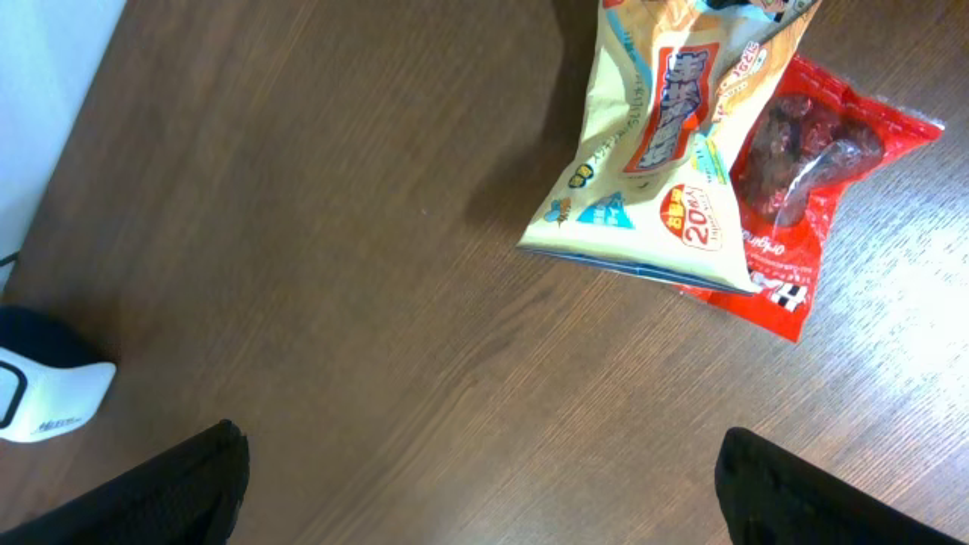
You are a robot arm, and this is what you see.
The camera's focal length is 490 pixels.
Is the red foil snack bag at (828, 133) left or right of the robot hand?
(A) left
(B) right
(B)
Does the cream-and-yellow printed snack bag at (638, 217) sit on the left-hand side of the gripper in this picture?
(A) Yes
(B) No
(B)
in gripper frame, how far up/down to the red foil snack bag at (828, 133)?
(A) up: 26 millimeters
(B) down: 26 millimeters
(A)
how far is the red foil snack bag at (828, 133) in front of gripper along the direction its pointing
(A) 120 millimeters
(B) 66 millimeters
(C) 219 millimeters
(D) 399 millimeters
(C)
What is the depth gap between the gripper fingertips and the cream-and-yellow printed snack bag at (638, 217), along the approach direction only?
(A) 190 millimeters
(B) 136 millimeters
(A)
